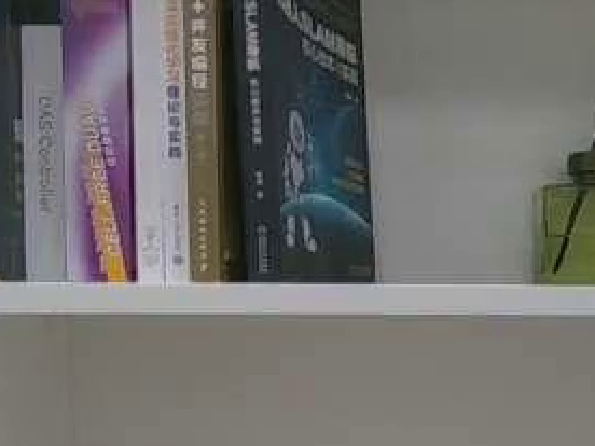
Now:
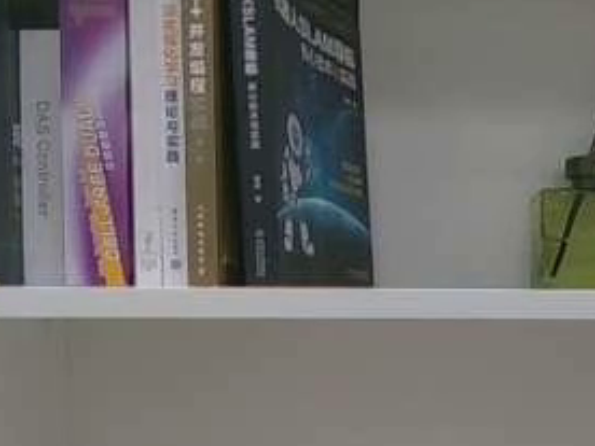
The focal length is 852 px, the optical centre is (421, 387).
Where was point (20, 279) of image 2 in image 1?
[22, 275]
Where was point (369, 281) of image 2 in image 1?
[372, 277]
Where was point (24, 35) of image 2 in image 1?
[26, 31]
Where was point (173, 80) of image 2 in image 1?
[175, 76]
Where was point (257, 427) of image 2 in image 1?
[259, 424]
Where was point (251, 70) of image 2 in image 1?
[252, 65]
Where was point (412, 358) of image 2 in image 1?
[414, 355]
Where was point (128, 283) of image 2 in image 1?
[130, 279]
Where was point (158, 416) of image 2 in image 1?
[160, 413]
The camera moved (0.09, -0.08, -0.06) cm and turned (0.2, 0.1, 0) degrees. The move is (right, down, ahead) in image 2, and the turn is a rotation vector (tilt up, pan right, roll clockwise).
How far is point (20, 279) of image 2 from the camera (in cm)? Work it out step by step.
Match in image 1: (22, 275)
Lens distortion: small
Without the rotation = (22, 275) rotated by (-0.2, -0.1, 0) degrees = (20, 278)
Disparity in y = 278 − 279 = -1 px, too small to triangulate
Depth by eye ≈ 56.3 cm
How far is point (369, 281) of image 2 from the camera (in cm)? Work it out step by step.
Match in image 1: (372, 277)
Lens distortion: small
Without the rotation = (372, 277) rotated by (-0.2, -0.1, 0) degrees = (371, 280)
Disparity in x = 371 − 369 = 2 px, too small to triangulate
Depth by eye ≈ 71.6 cm
